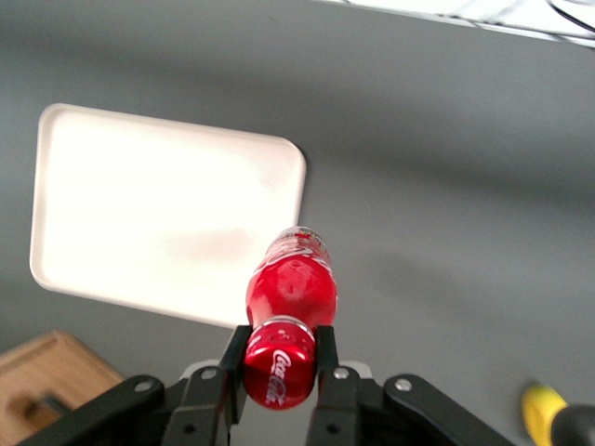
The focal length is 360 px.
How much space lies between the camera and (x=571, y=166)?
450 millimetres

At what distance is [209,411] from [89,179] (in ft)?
1.65

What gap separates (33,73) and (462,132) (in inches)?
22.92

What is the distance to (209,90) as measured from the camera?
472 millimetres

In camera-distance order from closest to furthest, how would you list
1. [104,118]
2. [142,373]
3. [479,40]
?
[479,40] < [104,118] < [142,373]

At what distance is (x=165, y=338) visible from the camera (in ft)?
1.69

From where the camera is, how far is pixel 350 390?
0.10 meters

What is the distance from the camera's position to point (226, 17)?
461mm

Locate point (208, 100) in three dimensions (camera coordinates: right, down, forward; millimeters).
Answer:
(-123, -163, 474)

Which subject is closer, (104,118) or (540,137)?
(540,137)

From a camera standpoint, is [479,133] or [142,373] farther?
[142,373]

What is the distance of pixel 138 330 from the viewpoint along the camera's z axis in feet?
1.70

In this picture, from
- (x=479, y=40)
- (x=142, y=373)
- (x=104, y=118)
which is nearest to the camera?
(x=479, y=40)

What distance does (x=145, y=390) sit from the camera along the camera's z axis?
102 mm

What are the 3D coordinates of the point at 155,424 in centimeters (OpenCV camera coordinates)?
(-3.3, 4.5, 7.9)

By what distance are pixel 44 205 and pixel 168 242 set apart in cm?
19.0

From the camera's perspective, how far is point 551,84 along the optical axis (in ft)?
1.45

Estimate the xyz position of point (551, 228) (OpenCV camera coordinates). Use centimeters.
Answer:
(32.4, 0.6, 46.0)

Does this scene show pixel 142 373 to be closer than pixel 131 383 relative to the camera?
No

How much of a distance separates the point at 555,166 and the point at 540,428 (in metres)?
0.34

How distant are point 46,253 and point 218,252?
0.25 metres

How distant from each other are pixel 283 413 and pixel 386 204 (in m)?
0.33

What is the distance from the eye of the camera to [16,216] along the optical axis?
51.2 cm
